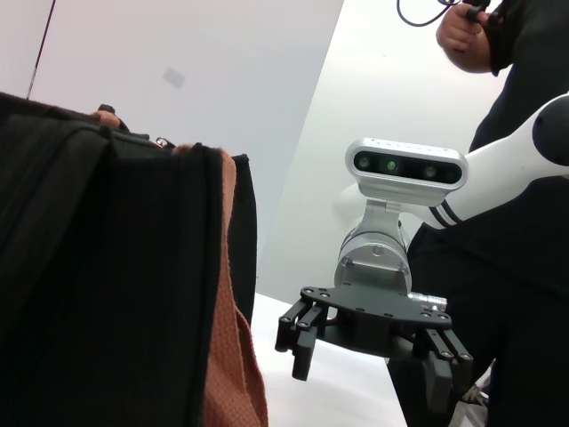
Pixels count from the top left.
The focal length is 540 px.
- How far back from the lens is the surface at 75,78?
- 82.2 centimetres
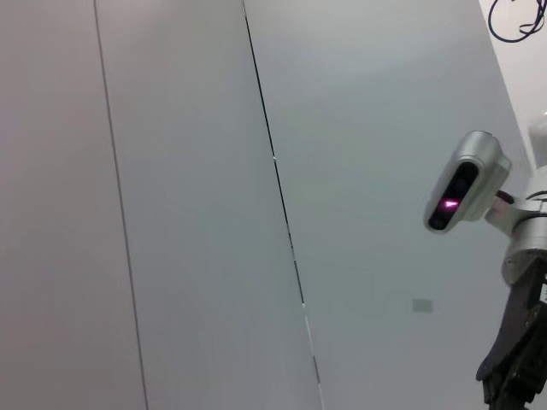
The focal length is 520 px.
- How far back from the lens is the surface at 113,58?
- 67.2 centimetres
